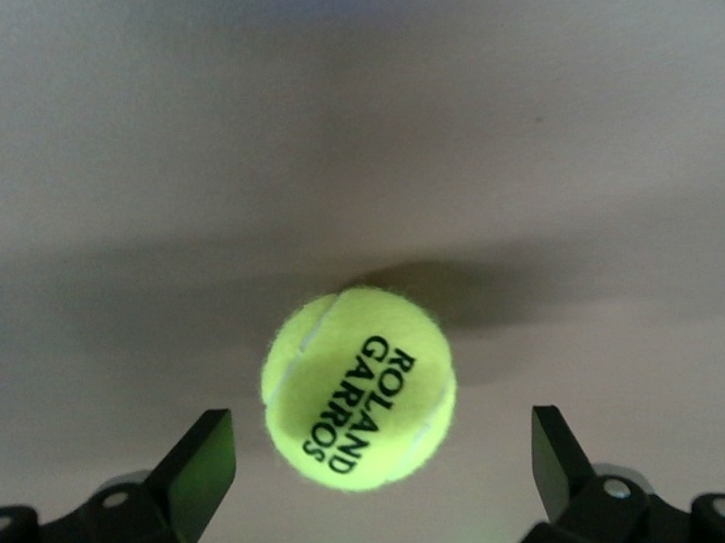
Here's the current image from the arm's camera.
<question>Quick one: depth of the ball at <359, 386>? I need it in centimeters.</question>
<answer>15.9</answer>
<question>which direction should the robot hand go, and how much, to face the ball at <359, 386> straight on
I need it in centimeters. Positive means right and up.</question>
<answer>(-0.7, 1.2)</answer>
